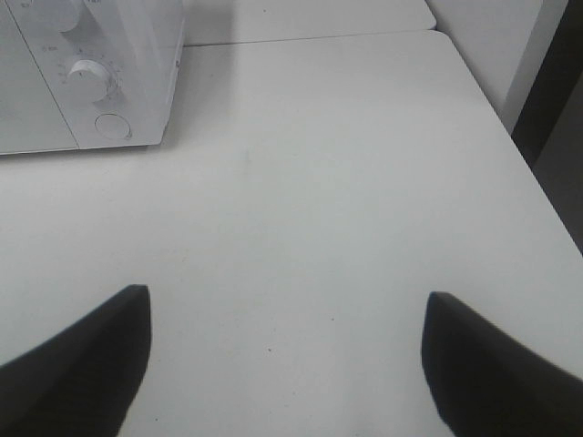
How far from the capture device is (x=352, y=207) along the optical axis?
0.463 meters

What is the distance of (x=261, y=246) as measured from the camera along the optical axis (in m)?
0.435

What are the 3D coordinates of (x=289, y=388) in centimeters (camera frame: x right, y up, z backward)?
(-0.2, -14.0, -34.5)

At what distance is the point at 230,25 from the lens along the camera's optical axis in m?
0.728

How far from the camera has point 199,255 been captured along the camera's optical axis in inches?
16.97

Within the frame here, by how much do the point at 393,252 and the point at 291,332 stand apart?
0.123 m

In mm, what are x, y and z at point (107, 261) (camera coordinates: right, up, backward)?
(-175, -57, -432)

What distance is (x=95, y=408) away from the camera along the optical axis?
8.6 centimetres

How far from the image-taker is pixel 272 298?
39.7 cm

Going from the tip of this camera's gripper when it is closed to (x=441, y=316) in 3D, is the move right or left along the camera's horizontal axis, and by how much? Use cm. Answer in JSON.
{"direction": "right", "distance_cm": 3.6}

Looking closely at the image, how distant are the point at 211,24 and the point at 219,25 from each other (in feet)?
0.043

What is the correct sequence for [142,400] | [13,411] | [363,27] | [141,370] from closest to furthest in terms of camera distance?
[13,411]
[141,370]
[142,400]
[363,27]

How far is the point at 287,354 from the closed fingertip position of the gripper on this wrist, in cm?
25.8

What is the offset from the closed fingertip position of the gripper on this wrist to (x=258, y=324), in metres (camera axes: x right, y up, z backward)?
(-0.028, -0.071, -0.260)

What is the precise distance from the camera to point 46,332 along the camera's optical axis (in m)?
0.386

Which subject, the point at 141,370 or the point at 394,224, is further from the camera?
the point at 394,224

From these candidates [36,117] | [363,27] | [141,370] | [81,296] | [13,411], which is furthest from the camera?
[363,27]

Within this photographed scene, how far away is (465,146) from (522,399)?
0.475 meters

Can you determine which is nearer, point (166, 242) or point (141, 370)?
point (141, 370)

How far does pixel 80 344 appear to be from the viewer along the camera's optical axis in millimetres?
84

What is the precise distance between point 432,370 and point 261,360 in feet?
0.869

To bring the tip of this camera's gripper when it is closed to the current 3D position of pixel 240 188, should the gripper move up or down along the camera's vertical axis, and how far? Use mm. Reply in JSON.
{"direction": "up", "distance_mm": 46}

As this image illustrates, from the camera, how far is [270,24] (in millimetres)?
727

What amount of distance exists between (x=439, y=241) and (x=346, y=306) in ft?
0.373

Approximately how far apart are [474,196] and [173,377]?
0.331 m

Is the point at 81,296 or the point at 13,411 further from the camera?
the point at 81,296

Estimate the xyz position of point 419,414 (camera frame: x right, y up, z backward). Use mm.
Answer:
(91, -152, -328)
